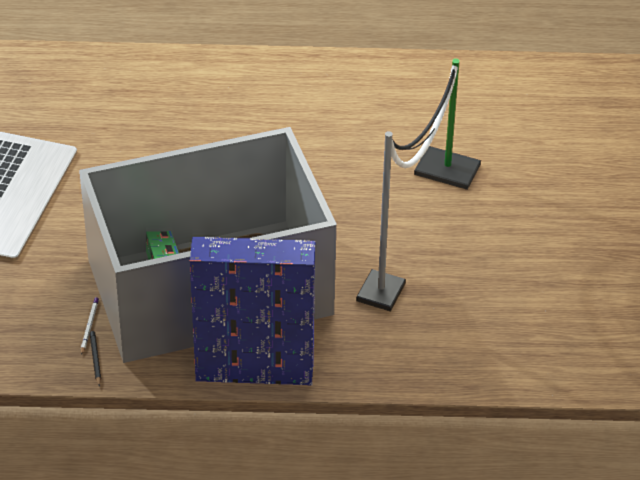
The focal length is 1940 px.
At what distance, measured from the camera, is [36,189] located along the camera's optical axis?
360.8 cm

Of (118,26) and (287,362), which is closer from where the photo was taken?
(287,362)

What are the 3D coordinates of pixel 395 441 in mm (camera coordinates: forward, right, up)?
(4348, 169, -451)

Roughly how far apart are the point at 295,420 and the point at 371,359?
108.6cm

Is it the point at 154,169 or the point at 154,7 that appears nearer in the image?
the point at 154,169

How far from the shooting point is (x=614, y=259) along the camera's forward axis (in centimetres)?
351.2

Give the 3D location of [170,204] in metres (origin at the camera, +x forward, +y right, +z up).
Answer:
(3.447, -0.265, 0.063)

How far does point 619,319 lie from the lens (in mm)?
3405

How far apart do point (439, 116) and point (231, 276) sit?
592mm

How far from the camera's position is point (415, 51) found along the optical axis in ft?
12.90

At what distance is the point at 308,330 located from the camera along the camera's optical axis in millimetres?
3191

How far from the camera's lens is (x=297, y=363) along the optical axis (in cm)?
324.8

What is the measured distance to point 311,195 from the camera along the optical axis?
10.926 feet

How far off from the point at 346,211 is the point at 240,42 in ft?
6.08

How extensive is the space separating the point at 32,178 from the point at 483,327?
89.8 centimetres

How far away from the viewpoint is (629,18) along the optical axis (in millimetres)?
5457

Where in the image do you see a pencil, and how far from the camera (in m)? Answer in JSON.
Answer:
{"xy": [95, 357], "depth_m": 3.313}

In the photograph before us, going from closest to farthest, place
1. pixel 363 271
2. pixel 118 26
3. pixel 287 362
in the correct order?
pixel 287 362 < pixel 363 271 < pixel 118 26
